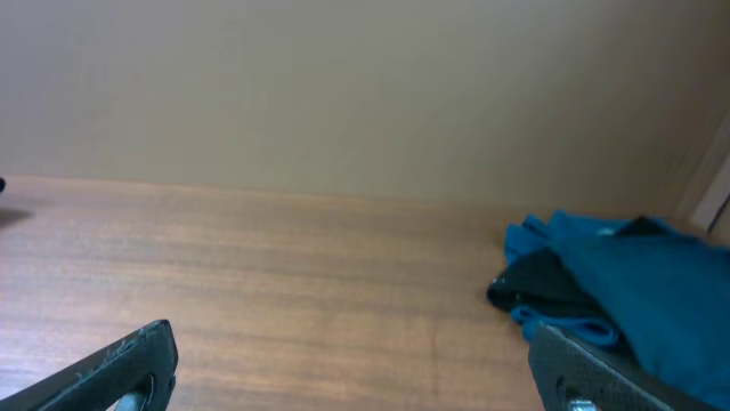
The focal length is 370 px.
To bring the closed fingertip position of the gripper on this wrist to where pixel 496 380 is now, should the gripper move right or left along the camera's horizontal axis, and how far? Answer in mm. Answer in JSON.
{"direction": "right", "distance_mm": 114}

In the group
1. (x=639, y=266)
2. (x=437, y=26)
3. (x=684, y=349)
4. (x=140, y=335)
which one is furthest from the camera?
(x=437, y=26)

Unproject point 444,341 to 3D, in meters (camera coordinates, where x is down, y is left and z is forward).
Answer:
(0.129, -0.078, 0.346)

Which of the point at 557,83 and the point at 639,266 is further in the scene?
the point at 557,83

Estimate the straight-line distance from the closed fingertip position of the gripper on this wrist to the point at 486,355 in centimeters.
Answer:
28.4

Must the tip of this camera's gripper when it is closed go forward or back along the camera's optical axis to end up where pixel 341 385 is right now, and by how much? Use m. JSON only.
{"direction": "forward", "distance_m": 0.204}

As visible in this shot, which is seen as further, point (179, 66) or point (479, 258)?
point (179, 66)

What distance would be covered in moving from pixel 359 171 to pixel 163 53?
0.346 meters

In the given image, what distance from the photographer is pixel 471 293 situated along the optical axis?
0.414 meters

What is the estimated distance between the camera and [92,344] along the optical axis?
1.061ft

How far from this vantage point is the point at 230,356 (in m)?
0.320

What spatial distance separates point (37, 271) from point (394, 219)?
444 mm

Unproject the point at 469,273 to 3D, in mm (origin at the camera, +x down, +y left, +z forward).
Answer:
(84, -130, 448)

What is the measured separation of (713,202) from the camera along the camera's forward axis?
59.3cm

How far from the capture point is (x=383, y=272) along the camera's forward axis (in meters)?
0.442

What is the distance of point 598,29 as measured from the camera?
514mm

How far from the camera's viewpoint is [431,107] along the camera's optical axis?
1.865ft

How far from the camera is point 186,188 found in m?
0.629

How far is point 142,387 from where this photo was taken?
8.0cm

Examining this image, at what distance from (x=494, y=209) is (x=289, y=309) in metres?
0.391

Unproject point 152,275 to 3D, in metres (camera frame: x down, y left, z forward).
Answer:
(0.080, 0.235, 0.413)

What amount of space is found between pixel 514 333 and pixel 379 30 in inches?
16.77

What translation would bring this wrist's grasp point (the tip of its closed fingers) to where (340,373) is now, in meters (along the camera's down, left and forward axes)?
(0.107, 0.018, 0.214)

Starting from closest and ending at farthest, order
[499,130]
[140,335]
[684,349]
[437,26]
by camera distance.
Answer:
1. [140,335]
2. [684,349]
3. [437,26]
4. [499,130]

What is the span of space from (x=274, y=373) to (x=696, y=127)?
2.298 feet

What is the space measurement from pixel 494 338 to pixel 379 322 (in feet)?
0.366

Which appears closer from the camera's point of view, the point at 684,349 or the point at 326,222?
the point at 684,349
